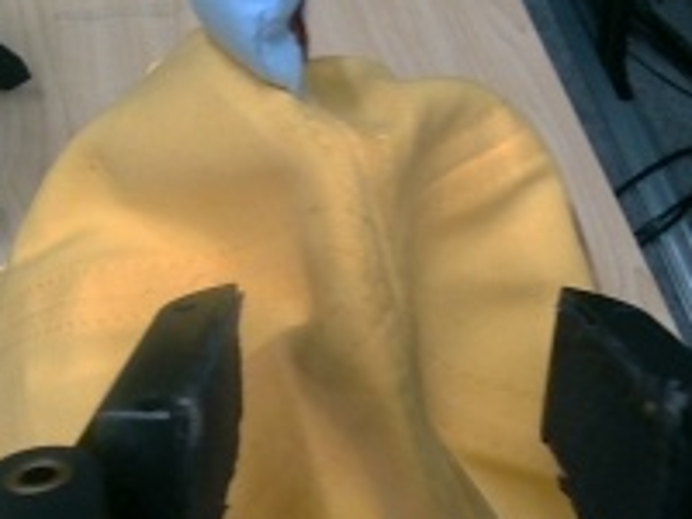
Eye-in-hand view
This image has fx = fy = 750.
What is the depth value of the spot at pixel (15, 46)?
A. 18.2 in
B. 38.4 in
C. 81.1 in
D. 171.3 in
A. 18.2 in
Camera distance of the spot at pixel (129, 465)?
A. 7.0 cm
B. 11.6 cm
A. 7.0 cm
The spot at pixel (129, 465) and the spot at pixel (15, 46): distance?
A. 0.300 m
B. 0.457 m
B. 0.457 m
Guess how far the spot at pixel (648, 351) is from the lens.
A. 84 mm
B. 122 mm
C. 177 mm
A. 84 mm
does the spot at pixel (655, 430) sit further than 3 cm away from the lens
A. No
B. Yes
B. Yes
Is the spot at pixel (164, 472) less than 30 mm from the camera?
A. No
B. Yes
A. No
